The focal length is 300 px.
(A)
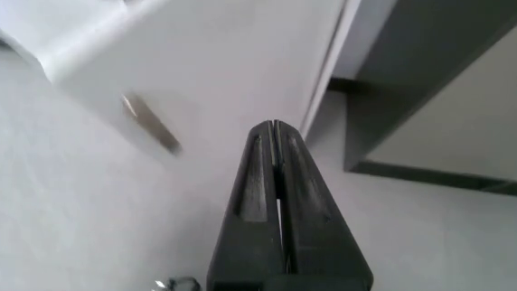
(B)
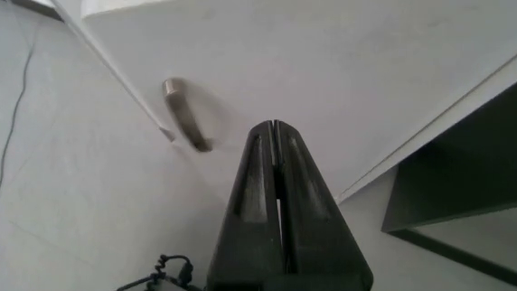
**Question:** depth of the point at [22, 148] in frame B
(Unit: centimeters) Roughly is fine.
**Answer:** 106 cm

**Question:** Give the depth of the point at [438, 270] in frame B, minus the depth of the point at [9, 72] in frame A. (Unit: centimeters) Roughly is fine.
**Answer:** -27 cm

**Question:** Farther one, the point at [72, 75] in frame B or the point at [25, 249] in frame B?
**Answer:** the point at [72, 75] in frame B

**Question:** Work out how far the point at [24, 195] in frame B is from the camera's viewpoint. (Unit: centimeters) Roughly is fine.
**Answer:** 102 cm

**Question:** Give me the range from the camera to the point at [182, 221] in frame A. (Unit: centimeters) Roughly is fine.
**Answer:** 98 cm

